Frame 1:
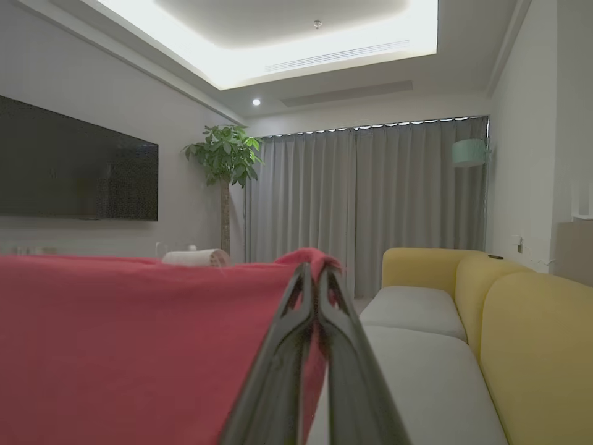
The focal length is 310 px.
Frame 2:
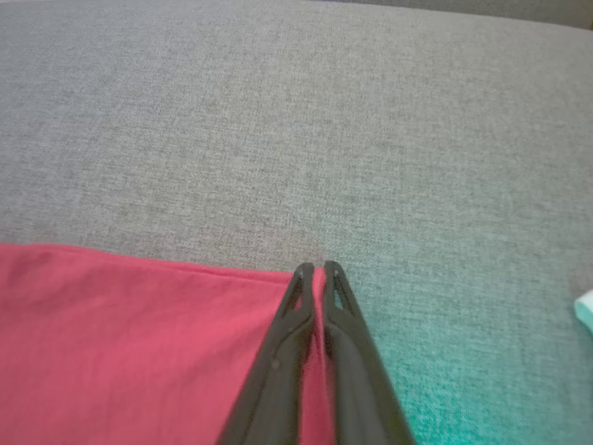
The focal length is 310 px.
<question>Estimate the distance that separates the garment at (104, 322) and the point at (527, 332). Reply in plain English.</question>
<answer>The estimated distance from the point at (527, 332) to the garment at (104, 322) is 0.14 m.</answer>
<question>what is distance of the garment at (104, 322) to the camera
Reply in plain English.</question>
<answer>The estimated depth of the garment at (104, 322) from the camera is 0.10 m.</answer>
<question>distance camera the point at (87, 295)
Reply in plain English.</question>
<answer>As far as I can tell, the point at (87, 295) is 0.10 m from the camera.</answer>
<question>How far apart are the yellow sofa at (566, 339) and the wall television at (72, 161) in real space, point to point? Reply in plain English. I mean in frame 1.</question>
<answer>Measured point to point, the yellow sofa at (566, 339) and the wall television at (72, 161) are 2.83 m apart.</answer>
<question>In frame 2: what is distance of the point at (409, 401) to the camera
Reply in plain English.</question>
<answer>The camera depth at the point at (409, 401) is 0.08 m.</answer>
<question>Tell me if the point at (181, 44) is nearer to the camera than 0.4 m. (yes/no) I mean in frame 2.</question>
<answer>yes</answer>
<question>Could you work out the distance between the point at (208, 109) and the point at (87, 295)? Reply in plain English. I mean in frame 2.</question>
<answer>Between the point at (208, 109) and the point at (87, 295), the distance is 0.09 m.</answer>
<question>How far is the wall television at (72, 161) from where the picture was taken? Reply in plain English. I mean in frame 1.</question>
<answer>Relative to the camera, the wall television at (72, 161) sits at a depth of 2.28 m.</answer>
